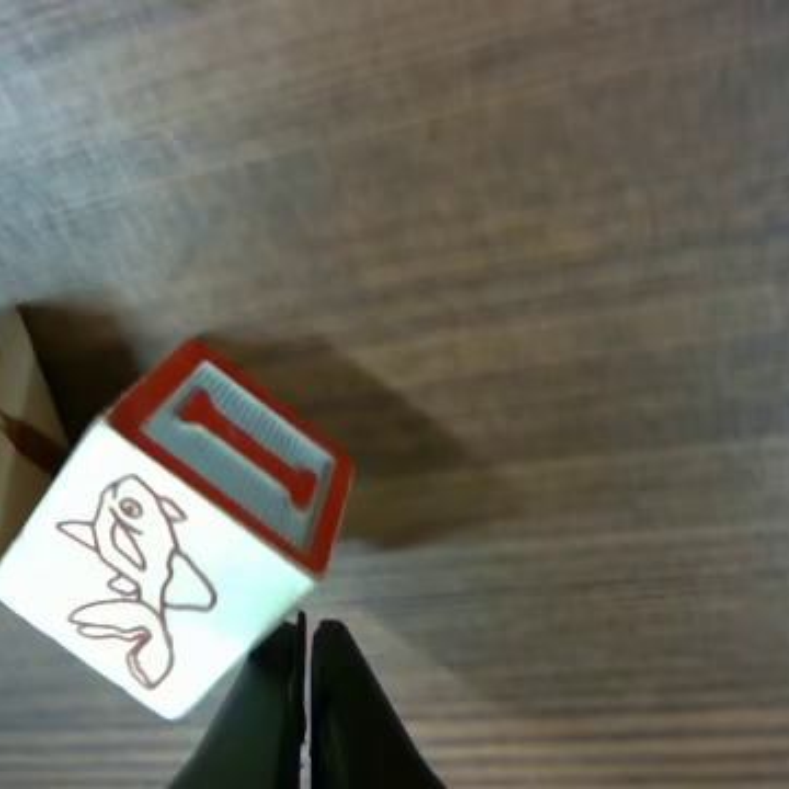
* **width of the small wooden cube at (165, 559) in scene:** 1.1 inches
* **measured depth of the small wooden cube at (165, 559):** 3.1 inches
